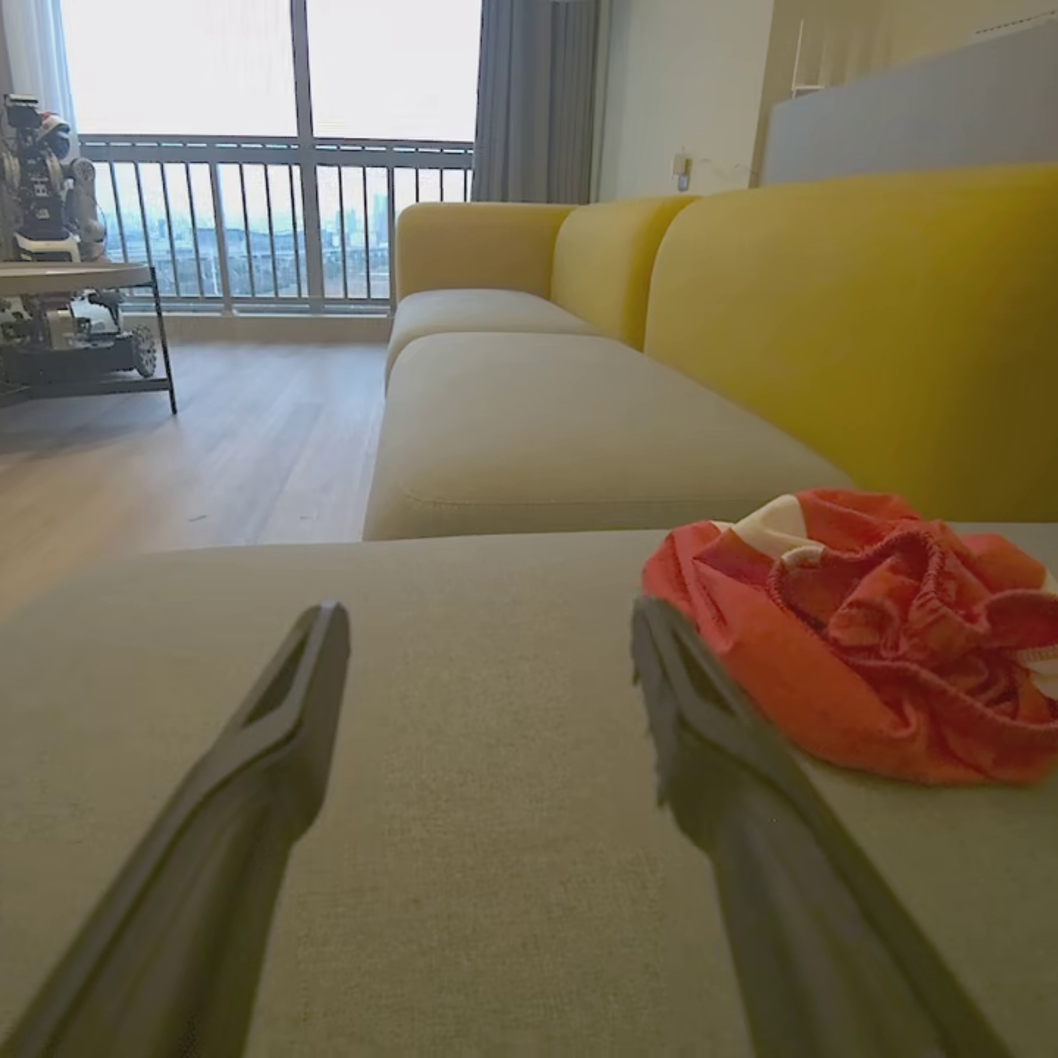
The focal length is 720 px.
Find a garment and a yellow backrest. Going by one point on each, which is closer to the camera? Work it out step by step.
Garment: at (900, 637), depth ~ 30.7 cm
Yellow backrest: at (972, 321), depth ~ 71.6 cm
Depths: 30.7 < 71.6
Closer: garment
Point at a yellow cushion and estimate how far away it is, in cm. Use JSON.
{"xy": [612, 232], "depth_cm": 199.8}
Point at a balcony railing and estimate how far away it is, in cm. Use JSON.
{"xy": [259, 215], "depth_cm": 377.4}
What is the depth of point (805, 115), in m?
1.606
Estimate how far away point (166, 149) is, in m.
3.610
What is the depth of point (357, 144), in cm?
366.1
